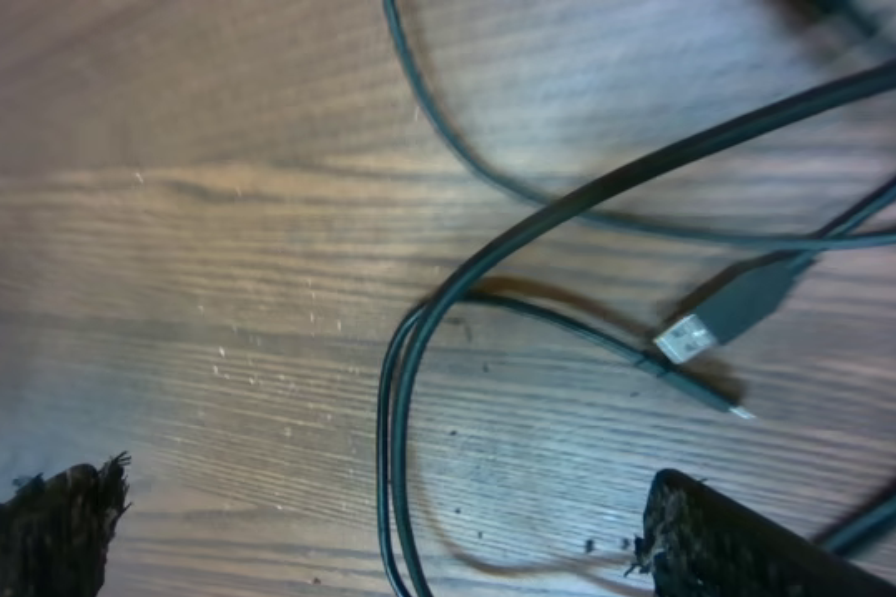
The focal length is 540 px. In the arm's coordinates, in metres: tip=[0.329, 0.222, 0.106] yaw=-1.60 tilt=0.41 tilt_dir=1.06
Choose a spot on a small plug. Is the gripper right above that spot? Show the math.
Small plug: pixel (735, 300)
Where the gripper would land: (499, 321)
Gap right in the picture ≈ 0.072 m
Gap up in the picture ≈ 0.017 m
Picture right, in the arm's axes = (cos(yaw), sin(yaw)) = (cos(-1.60), sin(-1.60)) = (-0.029, -1.000)
Picture up, in the arm's axes = (-sin(yaw), cos(yaw)) = (1.000, -0.029)
Move = gap right × picture right + gap up × picture up = 0.072 × (-0.029, -1.000) + 0.017 × (1.000, -0.029) = (0.015, -0.072) m
Target = tip + move = (0.329, 0.222) + (0.015, -0.072) = (0.344, 0.150) m
Length of the move = √(0.015² + (-0.072)²) = 0.074 m
Lined up (within 0.02 m)? 0.074 ≥ 0.02, so no
